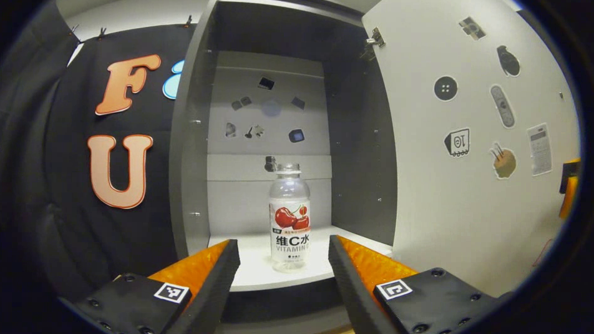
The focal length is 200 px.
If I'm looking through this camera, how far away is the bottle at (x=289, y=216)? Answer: 11.0in.
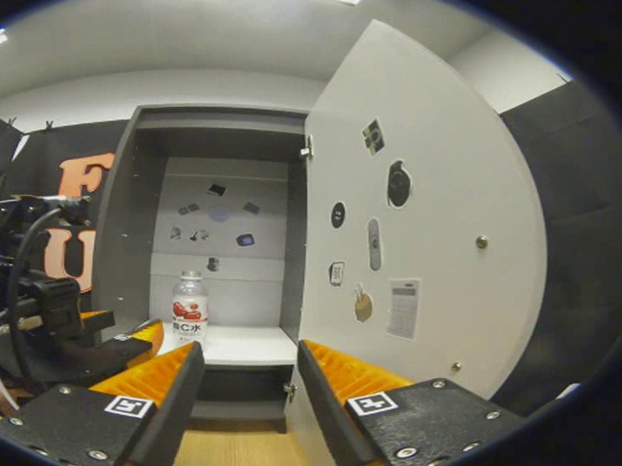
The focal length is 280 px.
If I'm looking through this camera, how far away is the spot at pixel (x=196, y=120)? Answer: 11.2in.
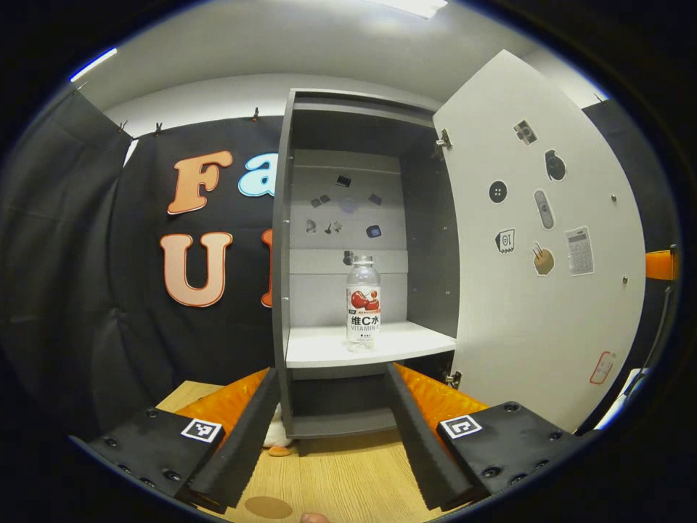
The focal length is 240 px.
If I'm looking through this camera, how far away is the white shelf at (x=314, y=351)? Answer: 15.6in.
